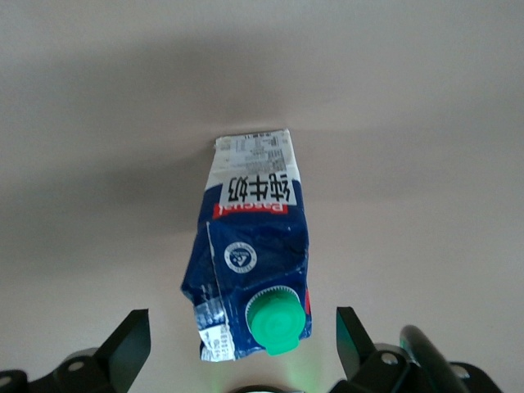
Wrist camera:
| estimated width of the milk at 255,246 | 6.5 cm. |
